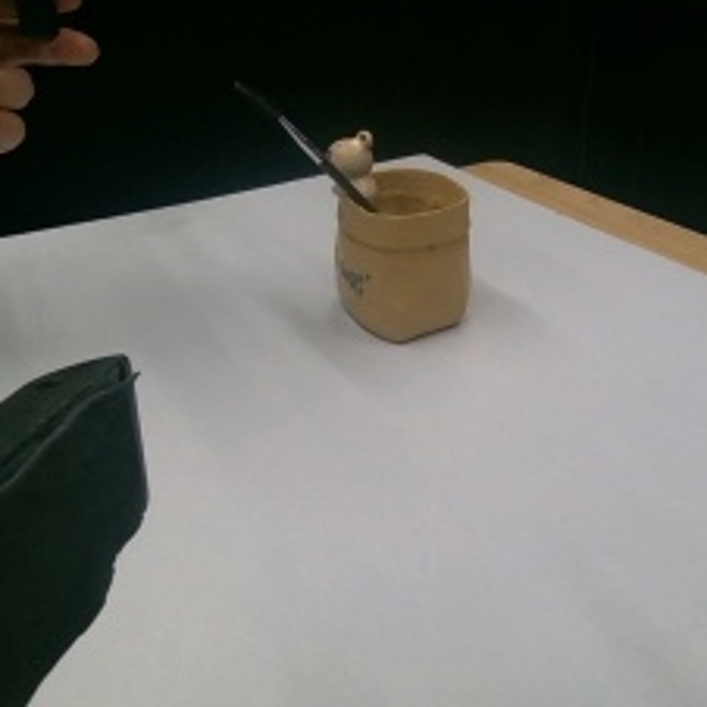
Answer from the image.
Is the cup at [401, 245]'s width under 3 centimetres? (yes/no) no
If I'm looking through this camera, how far away is the cup at [401, 245] (cm)? Digits only. 35.4
